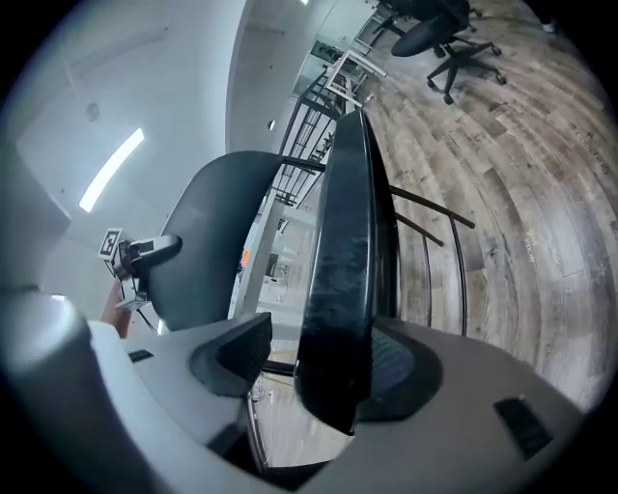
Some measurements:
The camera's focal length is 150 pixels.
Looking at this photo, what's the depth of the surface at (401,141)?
95.1 centimetres.
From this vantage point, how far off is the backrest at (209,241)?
22.1 centimetres.
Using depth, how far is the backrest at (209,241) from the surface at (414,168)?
115.0 centimetres.
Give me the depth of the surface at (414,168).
78.8 centimetres.
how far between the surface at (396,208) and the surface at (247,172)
93.6 centimetres.
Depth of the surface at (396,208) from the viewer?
88.3 centimetres.
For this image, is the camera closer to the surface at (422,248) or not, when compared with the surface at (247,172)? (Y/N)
N.
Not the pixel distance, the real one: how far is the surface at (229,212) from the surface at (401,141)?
139.4 centimetres.
